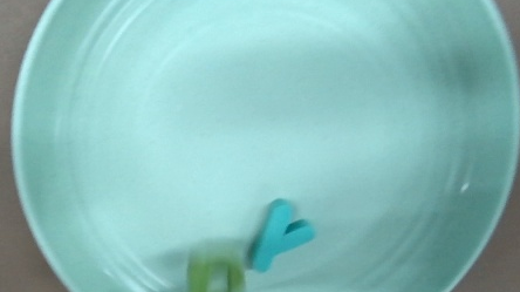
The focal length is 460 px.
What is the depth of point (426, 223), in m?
0.208
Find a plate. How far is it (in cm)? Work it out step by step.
Position in the image: (162, 77)
Endpoints: (12, 137), (519, 137)
Size in the image = 519 − 12 = 507 px
Real size ≈ 19.6 cm
Distance = focal length × real size ÷ size in the image = 460 × 19.6 ÷ 507 = 17.8 cm
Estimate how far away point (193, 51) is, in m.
0.181
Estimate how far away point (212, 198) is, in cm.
20.2
